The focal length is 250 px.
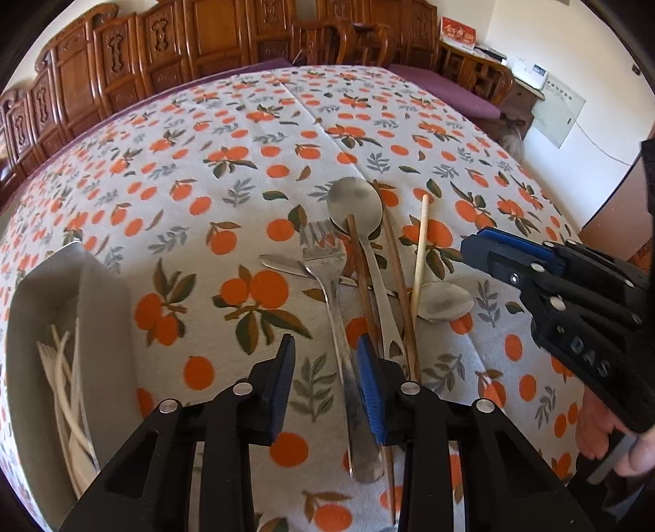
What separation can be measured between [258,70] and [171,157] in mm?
809

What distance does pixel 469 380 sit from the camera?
0.438 ft

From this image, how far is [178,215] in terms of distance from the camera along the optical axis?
0.599ft

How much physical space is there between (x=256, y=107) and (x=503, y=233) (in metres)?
0.342

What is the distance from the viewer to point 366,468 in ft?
0.352

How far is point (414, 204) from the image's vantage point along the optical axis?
203mm

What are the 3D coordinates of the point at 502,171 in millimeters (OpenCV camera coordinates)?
(242, -148, 262)

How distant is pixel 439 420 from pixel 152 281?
0.619 feet

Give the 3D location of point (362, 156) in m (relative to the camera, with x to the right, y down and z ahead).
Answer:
(0.036, -0.125, 0.234)

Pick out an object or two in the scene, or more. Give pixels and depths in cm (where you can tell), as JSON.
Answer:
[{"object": "white tray", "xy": [49, 303]}, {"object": "large spoon", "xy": [355, 203], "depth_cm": 18.7}, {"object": "fork", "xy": [328, 270], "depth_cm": 15.0}, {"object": "orange-print tablecloth", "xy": [229, 172], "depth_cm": 21.0}]

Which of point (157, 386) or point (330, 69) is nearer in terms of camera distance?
point (157, 386)

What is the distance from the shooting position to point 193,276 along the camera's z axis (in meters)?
0.156

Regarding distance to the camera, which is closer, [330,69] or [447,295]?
[447,295]

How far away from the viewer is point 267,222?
18.2 centimetres

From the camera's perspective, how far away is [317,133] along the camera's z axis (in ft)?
0.826

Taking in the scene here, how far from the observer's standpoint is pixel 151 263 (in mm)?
159

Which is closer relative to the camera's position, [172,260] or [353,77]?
[172,260]

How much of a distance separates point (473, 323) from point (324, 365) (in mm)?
106
